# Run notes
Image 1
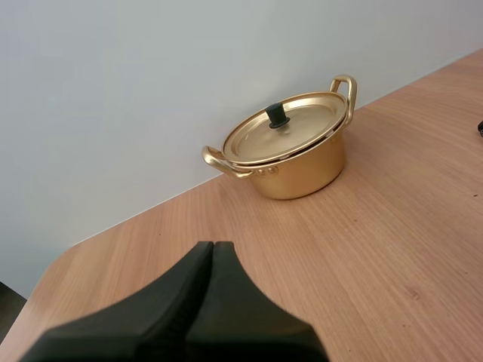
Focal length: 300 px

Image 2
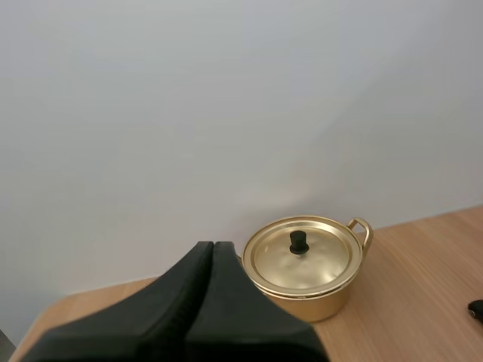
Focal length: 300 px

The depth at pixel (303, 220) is 47 cm.
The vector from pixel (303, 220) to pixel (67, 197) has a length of 37 cm.
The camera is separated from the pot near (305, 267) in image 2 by 39 cm.
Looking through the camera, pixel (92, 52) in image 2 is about 37 cm away.
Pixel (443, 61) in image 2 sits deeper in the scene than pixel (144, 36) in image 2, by 6 cm.
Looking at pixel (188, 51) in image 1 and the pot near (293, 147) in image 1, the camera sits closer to the pot near (293, 147) in image 1.
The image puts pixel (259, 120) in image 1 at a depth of 42 cm.
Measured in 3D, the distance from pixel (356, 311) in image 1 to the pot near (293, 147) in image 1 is 17 cm.
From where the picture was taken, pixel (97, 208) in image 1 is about 50 cm away.
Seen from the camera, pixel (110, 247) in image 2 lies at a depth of 50 cm.
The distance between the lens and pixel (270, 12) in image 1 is 40 cm.
